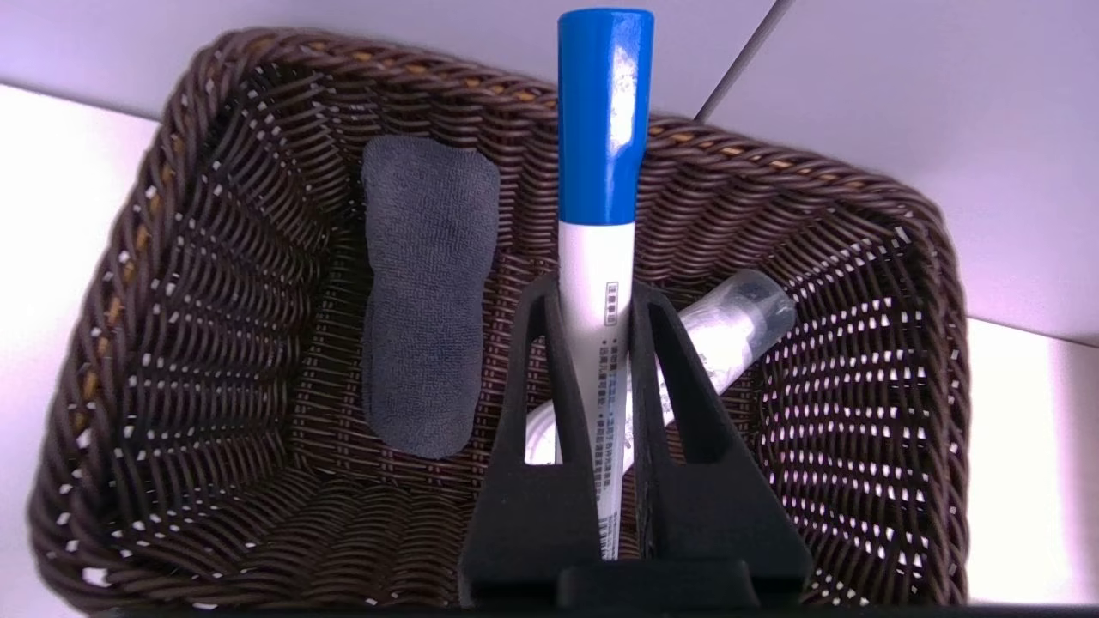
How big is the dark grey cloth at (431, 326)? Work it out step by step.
True size ≈ 12.7 cm
Opposite edges: (431, 141), (431, 457)
Size in pixels = 457 − 141 = 316 px
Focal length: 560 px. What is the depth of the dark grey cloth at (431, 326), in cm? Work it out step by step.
Distance from the camera = focal length × true size ÷ size in pixels = 560 × 12.7 ÷ 316 = 22.5 cm
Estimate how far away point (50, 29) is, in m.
0.23
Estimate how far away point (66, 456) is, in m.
0.15
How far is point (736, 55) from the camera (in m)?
0.18
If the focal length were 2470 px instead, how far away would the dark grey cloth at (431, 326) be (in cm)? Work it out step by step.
Distance from the camera = focal length × true size ÷ size in pixels = 2470 × 12.7 ÷ 316 = 99.3 cm
